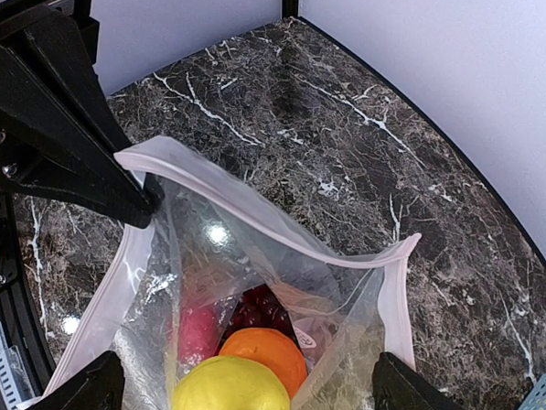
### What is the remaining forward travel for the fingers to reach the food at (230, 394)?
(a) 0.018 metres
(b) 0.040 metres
(b)

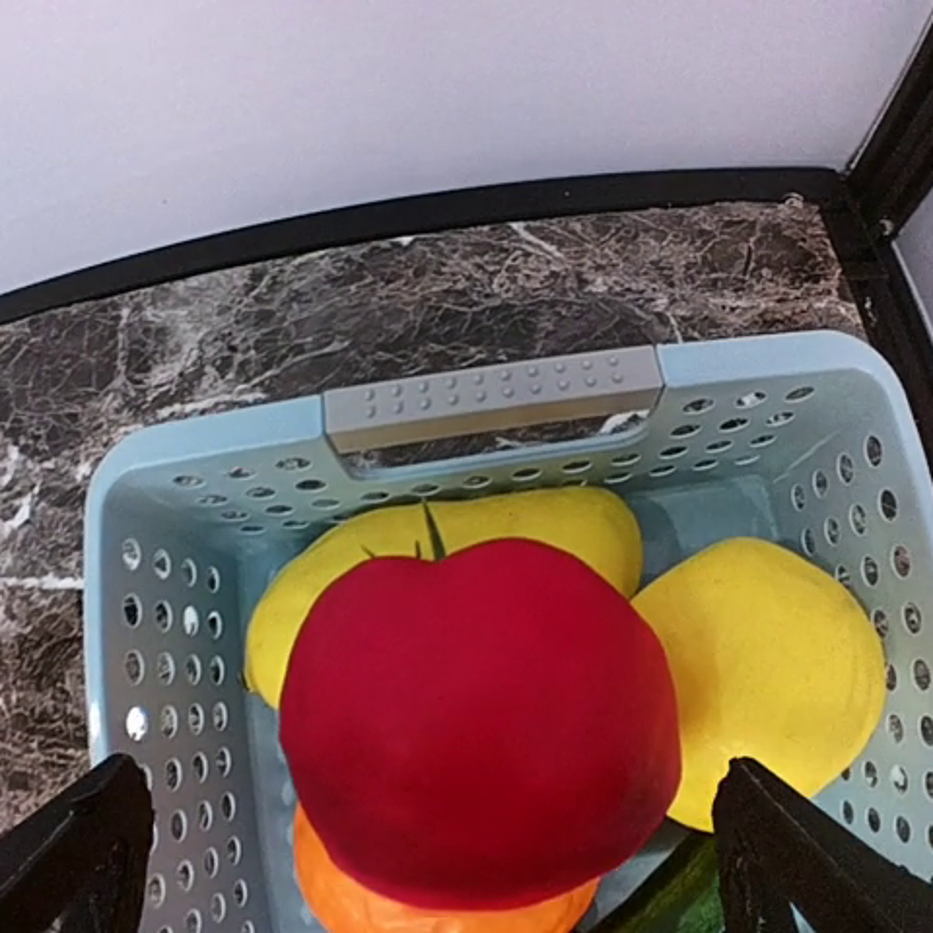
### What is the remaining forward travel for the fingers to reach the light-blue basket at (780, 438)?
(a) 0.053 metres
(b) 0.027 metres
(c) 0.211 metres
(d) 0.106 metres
(d)

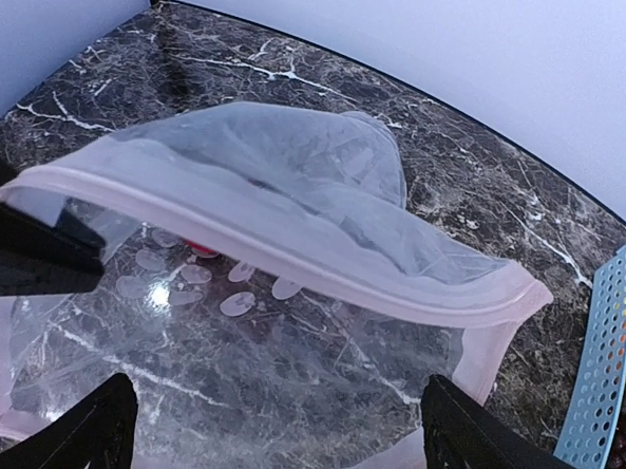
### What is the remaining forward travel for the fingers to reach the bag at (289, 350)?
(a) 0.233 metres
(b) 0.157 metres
(b)

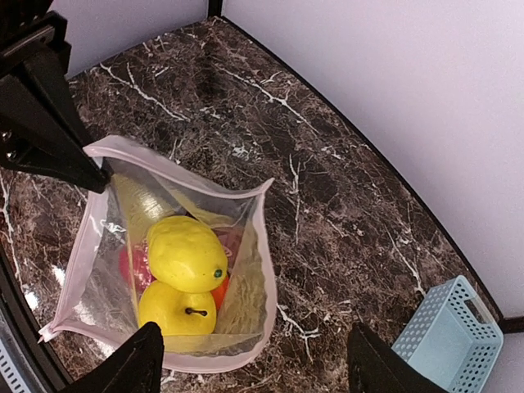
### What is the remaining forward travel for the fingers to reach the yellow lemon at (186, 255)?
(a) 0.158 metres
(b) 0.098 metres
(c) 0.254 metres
(b)

